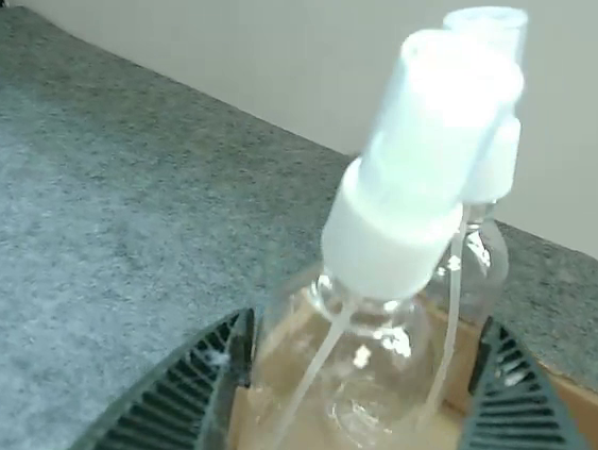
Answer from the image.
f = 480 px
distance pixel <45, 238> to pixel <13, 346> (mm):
69
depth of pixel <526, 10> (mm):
272
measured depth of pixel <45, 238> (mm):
246
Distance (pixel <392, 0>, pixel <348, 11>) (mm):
32
